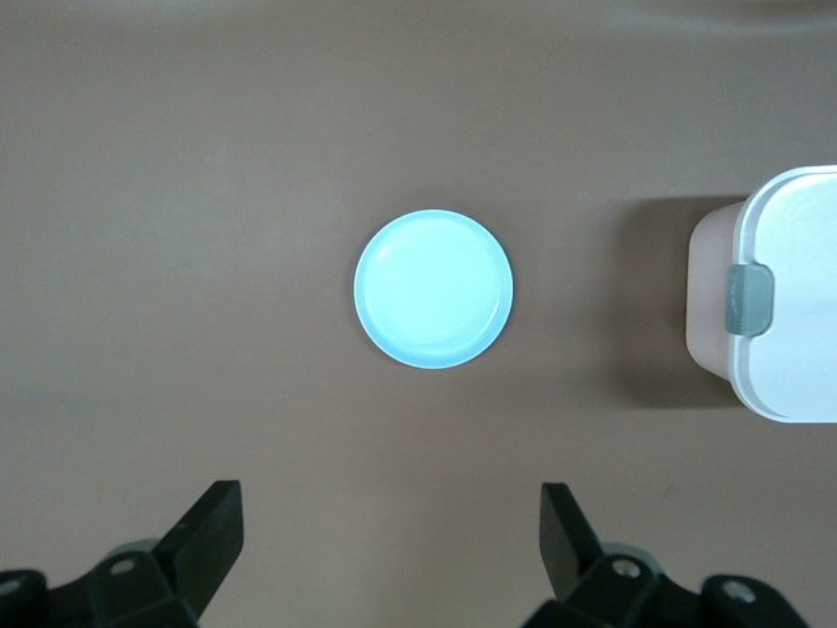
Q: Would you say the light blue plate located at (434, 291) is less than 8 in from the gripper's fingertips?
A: nope
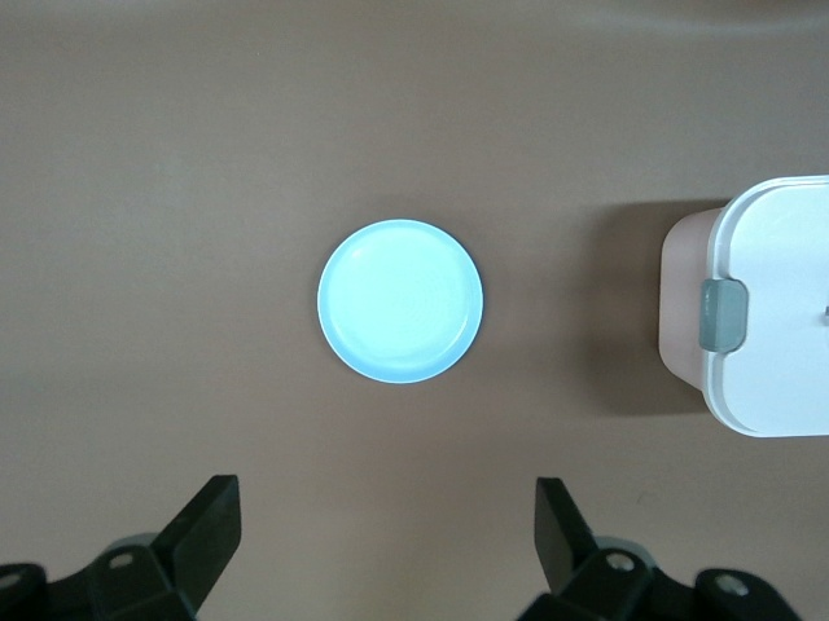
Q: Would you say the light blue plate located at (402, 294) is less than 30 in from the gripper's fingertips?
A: yep
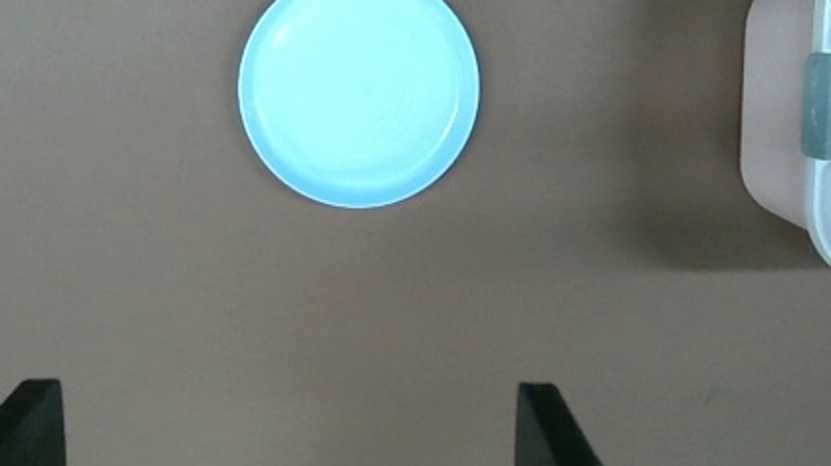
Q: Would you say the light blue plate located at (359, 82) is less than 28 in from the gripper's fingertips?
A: yep
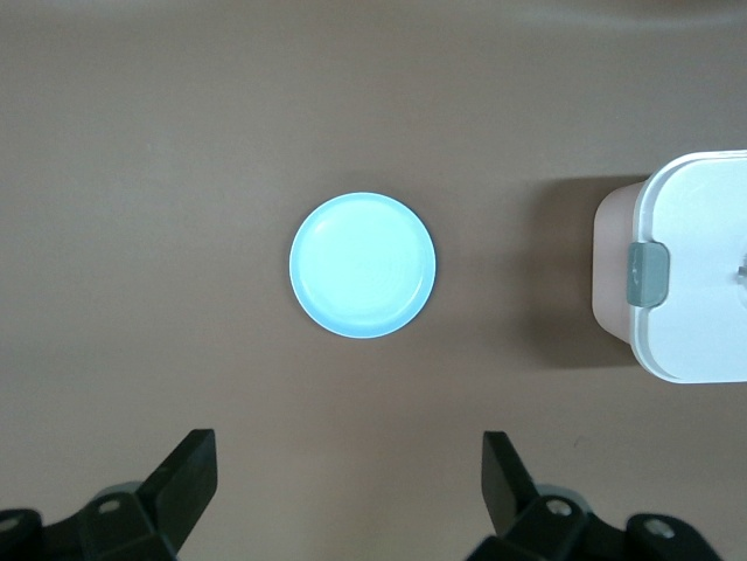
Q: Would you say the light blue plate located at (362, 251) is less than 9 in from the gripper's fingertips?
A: nope
